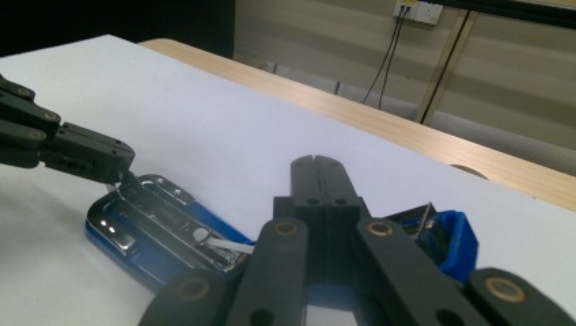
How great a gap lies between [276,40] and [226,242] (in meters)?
1.487

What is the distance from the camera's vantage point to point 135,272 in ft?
0.527

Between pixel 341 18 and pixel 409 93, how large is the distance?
1.477ft

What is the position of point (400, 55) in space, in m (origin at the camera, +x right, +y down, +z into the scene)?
(0.486, -0.463, 1.269)

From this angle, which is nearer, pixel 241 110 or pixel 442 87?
pixel 241 110

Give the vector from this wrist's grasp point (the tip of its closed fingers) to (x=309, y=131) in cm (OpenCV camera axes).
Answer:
(1.3, -3.8, 18.8)

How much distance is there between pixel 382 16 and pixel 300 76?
19.00 inches

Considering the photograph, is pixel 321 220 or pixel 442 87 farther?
pixel 442 87

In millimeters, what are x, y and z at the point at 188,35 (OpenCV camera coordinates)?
(-345, -439, 1020)

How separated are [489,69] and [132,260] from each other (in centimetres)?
138.8

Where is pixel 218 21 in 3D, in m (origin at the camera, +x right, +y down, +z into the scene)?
(-0.265, -0.540, 1.123)

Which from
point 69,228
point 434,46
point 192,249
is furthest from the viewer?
point 434,46

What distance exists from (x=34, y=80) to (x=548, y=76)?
1464 mm

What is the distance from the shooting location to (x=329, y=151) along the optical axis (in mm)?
275

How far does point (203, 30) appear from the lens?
1.073 m

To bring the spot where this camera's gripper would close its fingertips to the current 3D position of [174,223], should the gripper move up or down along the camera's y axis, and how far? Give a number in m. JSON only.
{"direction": "down", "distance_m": 0.027}

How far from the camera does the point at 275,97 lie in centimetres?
40.0

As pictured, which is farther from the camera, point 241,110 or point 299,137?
point 241,110

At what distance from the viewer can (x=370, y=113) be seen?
1.276 feet

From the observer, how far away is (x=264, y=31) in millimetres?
1494

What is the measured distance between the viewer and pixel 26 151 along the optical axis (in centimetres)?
14.5

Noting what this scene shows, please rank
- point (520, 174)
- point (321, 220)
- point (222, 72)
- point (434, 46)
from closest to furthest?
point (321, 220)
point (520, 174)
point (222, 72)
point (434, 46)

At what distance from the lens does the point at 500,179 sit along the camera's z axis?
0.979ft

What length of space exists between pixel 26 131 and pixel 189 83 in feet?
0.756

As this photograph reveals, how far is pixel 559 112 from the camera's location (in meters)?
1.107

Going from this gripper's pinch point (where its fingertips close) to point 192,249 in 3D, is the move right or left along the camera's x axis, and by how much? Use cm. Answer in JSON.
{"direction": "left", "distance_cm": 5.8}

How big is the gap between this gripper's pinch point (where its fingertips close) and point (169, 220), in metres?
0.094
